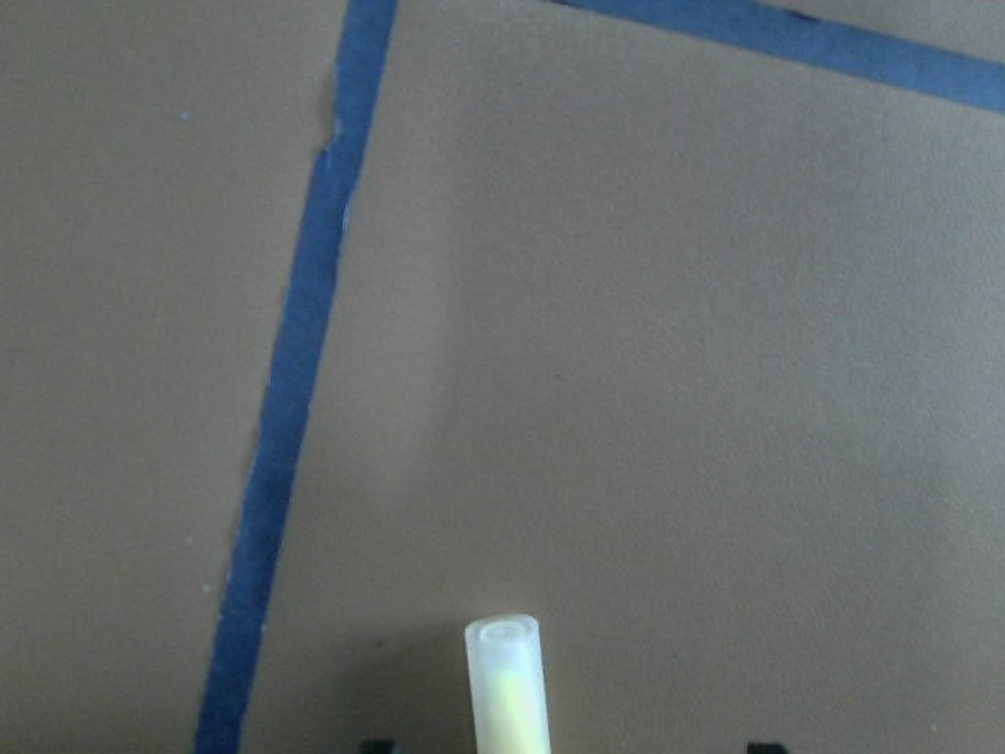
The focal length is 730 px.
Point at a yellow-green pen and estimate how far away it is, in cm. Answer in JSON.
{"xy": [503, 684], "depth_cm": 15.5}
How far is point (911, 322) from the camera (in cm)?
16.1
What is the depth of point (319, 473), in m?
0.16
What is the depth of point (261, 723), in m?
0.16
